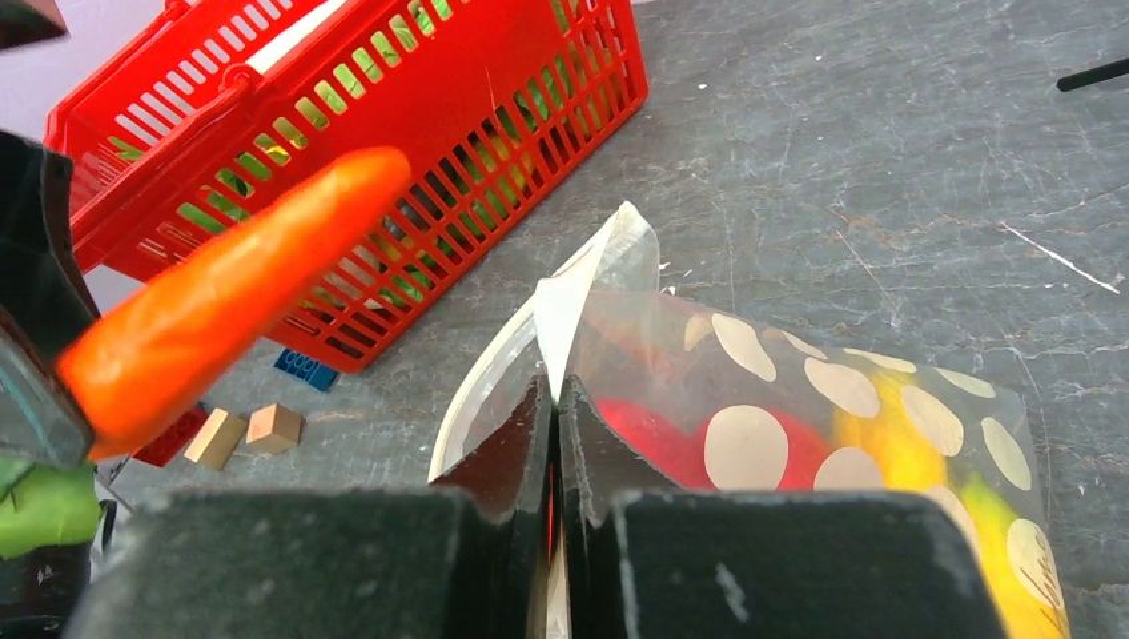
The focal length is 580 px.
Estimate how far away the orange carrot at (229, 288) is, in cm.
19.0
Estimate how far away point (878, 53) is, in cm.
45.4
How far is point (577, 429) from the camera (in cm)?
10.4
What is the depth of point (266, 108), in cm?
33.1
